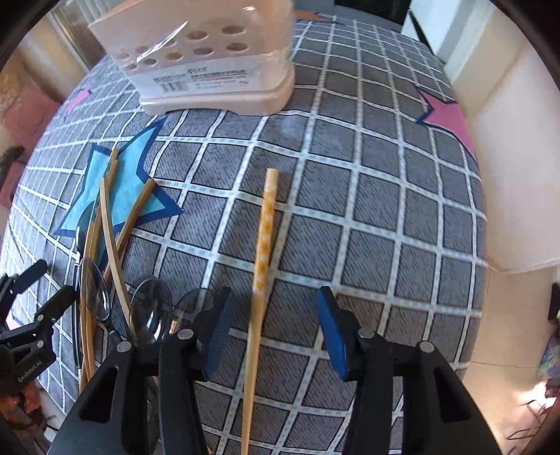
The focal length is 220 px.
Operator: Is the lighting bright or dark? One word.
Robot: Bright
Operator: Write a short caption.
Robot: A gripper closes in on a chopstick on a checked tablecloth.
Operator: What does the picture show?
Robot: A black gripper reaches toward a chopstick on a dark checked cloth with stars, with more chopsticks and spoons to the left and a pink plastic container with holes at the top.
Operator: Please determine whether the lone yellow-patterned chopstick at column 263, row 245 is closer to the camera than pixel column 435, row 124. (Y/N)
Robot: Y
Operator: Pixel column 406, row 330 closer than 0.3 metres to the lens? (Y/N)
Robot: Y
